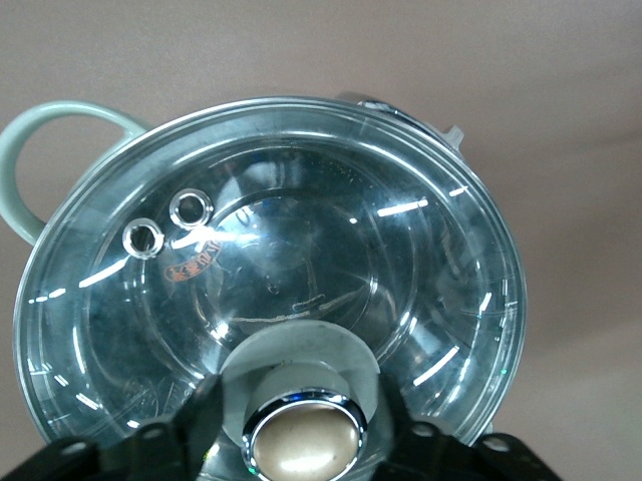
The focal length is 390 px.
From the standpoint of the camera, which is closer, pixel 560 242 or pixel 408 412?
pixel 408 412

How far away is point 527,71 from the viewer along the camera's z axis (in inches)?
12.06

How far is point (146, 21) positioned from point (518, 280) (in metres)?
0.279

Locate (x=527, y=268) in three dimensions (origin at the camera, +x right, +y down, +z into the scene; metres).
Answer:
(0.189, 0.022, 0.360)

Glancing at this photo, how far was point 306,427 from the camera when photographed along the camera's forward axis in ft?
0.443

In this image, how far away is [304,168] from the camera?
0.186m

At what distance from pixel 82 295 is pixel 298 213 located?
0.353ft

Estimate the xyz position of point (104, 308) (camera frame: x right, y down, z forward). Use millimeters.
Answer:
(-105, 30, 185)

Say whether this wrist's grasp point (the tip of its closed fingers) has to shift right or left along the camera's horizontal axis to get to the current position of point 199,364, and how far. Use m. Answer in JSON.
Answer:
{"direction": "left", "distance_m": 0.055}

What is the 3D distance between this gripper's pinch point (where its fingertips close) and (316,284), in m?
0.061

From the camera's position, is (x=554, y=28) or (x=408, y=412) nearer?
(x=408, y=412)

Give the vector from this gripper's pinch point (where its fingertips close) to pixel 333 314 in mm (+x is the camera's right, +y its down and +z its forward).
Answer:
(16, -24, 51)

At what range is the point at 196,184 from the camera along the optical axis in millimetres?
178

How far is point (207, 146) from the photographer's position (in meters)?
0.167

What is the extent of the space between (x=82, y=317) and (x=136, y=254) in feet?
0.130

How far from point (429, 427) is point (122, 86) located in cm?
27.8

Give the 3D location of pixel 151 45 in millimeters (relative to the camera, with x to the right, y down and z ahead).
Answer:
(-116, -135, 260)

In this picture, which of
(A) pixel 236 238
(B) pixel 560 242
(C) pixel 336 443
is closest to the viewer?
(C) pixel 336 443

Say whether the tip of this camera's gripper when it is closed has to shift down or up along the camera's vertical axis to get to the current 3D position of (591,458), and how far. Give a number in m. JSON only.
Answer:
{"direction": "down", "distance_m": 0.186}

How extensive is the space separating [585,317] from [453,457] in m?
0.362

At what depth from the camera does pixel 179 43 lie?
262mm

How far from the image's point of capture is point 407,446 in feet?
0.342

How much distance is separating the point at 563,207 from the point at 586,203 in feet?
0.076

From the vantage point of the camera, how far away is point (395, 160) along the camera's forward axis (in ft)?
0.594

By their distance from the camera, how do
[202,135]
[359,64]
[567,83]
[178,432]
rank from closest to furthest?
1. [178,432]
2. [202,135]
3. [359,64]
4. [567,83]

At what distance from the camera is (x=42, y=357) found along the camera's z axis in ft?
0.573
